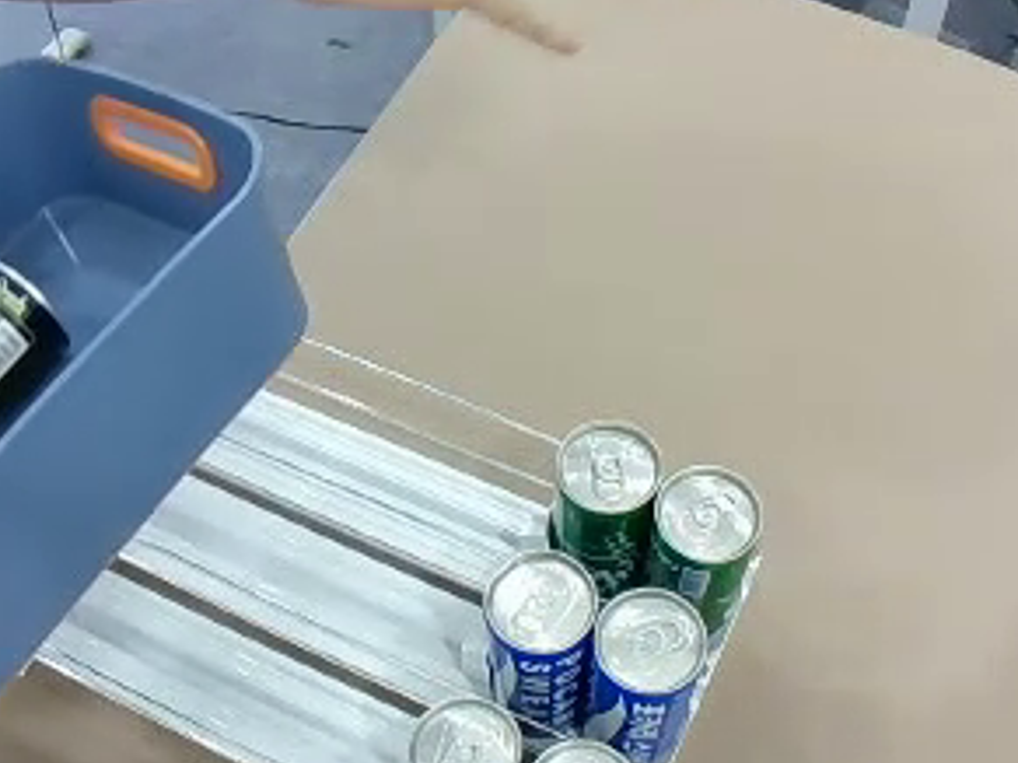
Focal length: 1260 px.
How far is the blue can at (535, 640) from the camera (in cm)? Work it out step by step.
Physical size ≈ 4.4 cm
Edges: (491, 636), (589, 645)
Apparent size = √((589 - 491)² + (645 - 636)²) = 98 px
Depth = focal length · physical size / apparent size = 1260 · 4.4 / 98 = 56.6 cm
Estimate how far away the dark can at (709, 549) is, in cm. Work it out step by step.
Physical size ≈ 4.8 cm
Edges: (656, 529), (751, 565)
Apparent size = √((751 - 656)² + (565 - 529)²) = 102 px
Depth = focal length · physical size / apparent size = 1260 · 4.8 / 102 = 59.3 cm
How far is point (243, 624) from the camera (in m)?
0.721
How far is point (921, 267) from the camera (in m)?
0.832
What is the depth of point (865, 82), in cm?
92.2
